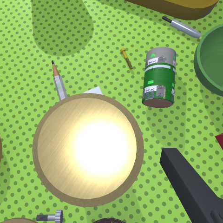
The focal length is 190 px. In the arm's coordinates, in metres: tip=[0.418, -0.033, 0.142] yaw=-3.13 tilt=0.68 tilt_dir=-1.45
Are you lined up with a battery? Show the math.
Battery: pixel (159, 77)
Where the gripper would land, going straight down: (86, 158)
Gap right in the picture: about 0.079 m
Gap up in the picture: about 0.082 m
Picture right, in the arm's axes = (cos(yaw), sin(yaw)) = (cos(-3.13), sin(-3.13)) = (-1.000, -0.012)
Picture up, in the arm's axes = (-sin(yaw), cos(yaw)) = (0.012, -1.000)
Move = gap right * picture right + gap up * picture up = 0.079 * (-1.000, -0.012) + 0.082 * (0.012, -1.000) = (-0.078, -0.083) m
Target = tip + move = (0.418, -0.033) + (-0.078, -0.083) = (0.340, -0.116) m
Length of the move = sqrt((-0.078)^2 + (-0.083)^2) = 0.114 m
Lined up (within 0.02 m)? 0.114 >= 0.02, so no
